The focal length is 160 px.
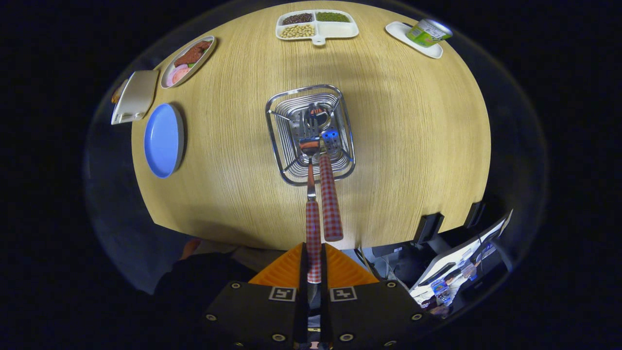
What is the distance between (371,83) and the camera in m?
0.195

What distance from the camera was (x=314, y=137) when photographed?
0.711 ft

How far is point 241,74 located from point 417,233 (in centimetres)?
51.0

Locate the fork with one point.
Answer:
(331, 194)

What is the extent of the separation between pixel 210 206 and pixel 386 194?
369 mm

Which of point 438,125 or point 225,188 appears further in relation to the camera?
point 225,188

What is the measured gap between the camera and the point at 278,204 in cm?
28.4

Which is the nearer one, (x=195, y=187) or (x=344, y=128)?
(x=344, y=128)

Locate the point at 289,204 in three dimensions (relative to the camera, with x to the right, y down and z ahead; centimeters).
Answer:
(-4.7, 4.7, 28.2)

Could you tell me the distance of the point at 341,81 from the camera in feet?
0.651

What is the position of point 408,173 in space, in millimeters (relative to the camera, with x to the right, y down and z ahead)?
(162, -16, 245)

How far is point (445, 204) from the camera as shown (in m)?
0.262

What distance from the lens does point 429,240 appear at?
11.07 inches

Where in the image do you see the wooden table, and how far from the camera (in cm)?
(412,145), 22.7 cm

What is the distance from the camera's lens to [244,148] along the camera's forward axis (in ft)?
0.817

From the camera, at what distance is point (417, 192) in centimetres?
25.6

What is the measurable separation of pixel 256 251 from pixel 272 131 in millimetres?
319

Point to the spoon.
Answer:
(312, 218)

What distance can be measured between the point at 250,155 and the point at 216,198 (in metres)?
0.141

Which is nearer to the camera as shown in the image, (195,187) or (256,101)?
(256,101)
